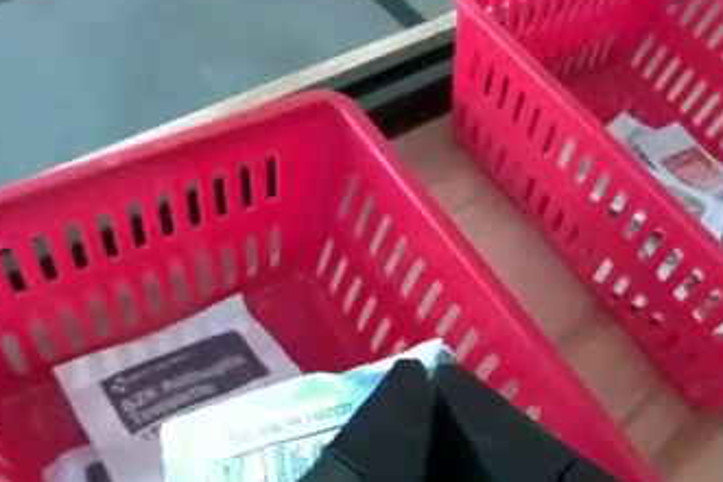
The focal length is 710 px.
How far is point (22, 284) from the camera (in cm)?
15.8
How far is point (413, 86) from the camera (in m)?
0.24
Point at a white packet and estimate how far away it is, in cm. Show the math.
Pixel: (210, 358)
Opposite edges: (99, 454), (284, 356)
Apparent span = sqrt((284 - 99)**2 + (454 - 356)**2) = 209 px
Physical span ~ 4.8 cm
Distance from the camera = focal length * physical span / apparent span = 710 * 4.8 / 209 = 16.3 cm
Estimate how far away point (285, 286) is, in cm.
19.7
